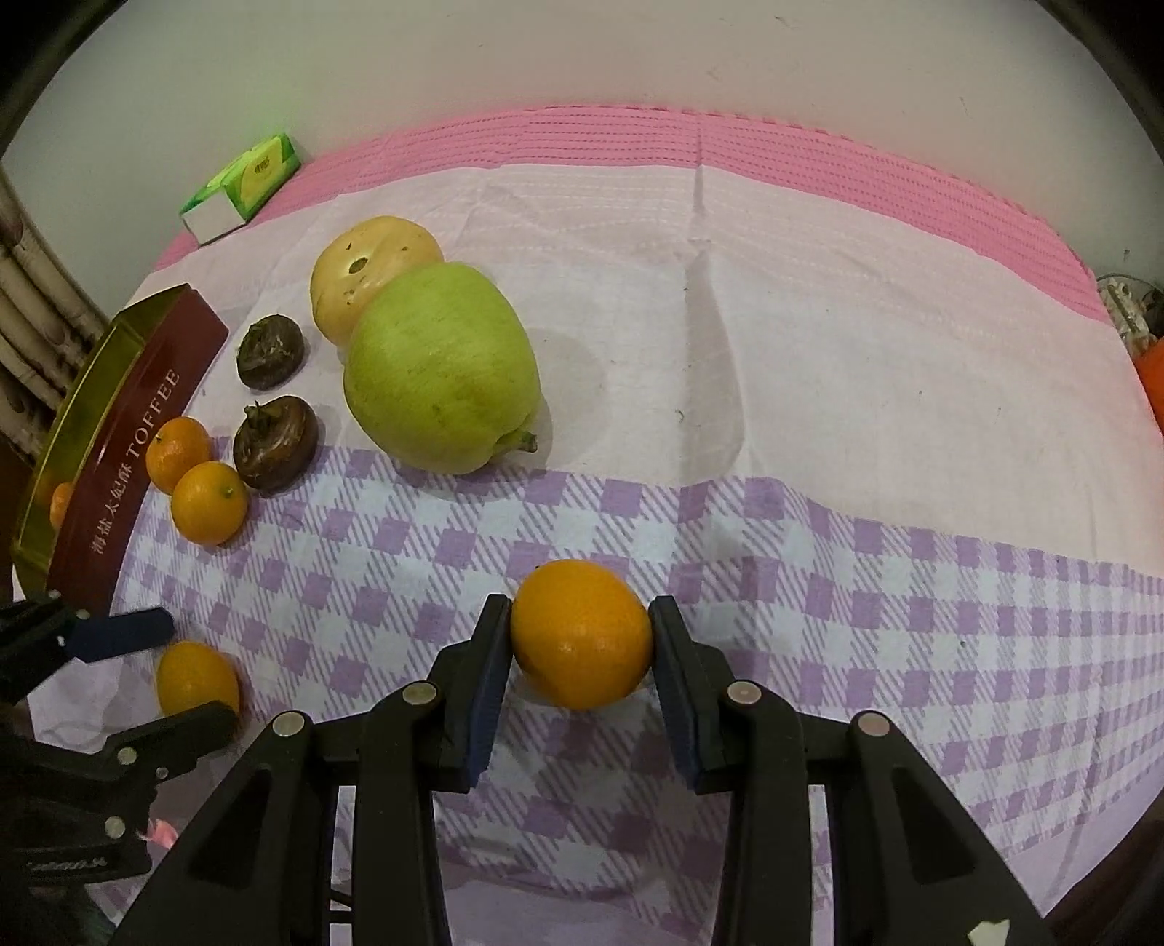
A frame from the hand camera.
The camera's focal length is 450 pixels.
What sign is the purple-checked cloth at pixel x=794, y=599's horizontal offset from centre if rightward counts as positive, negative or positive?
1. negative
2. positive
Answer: 2.
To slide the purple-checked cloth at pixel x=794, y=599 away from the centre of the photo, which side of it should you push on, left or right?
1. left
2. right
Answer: 1.
